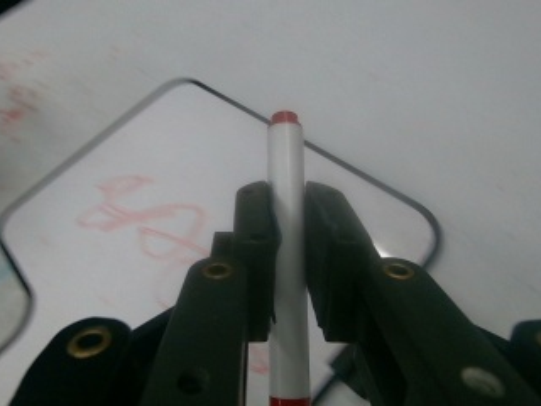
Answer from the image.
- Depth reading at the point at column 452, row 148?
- 19.1 cm.
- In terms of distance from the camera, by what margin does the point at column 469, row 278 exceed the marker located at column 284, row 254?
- 5.9 cm.
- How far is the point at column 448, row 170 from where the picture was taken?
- 18.4 cm.
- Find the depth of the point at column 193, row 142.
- 22.4 cm.
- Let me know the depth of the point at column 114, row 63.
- 29.3 cm.
